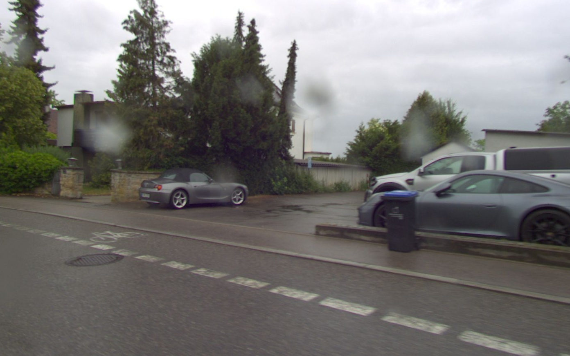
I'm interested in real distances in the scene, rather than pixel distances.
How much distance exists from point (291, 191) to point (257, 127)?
4.62 meters

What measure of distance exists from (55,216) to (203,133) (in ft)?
21.5

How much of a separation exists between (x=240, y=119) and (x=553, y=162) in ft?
32.3

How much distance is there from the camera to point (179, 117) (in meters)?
15.7

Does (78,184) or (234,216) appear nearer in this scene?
(234,216)

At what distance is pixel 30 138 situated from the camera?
68.6 ft

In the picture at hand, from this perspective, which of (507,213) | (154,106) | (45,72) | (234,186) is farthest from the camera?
(45,72)

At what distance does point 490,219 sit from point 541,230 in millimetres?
715

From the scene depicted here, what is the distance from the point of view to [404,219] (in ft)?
21.3

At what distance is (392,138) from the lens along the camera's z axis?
83.2ft

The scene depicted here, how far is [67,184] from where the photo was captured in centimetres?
1726

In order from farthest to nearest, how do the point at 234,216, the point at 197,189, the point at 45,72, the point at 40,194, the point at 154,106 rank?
1. the point at 45,72
2. the point at 40,194
3. the point at 154,106
4. the point at 197,189
5. the point at 234,216

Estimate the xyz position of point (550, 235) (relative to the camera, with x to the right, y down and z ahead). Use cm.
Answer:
(388, 82, 620)

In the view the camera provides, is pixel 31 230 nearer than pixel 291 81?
Yes

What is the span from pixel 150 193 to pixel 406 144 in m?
17.6

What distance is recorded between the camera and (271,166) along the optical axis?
18.9m

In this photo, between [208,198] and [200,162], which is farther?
[200,162]

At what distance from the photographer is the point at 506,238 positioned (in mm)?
6546

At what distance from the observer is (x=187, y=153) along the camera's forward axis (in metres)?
16.5

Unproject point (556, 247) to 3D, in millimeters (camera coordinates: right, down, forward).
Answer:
(3744, 925, 5871)

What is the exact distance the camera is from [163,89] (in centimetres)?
1563

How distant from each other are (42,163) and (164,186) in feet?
30.0

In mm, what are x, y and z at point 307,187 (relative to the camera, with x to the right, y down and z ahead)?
(1079, 463, 20340)
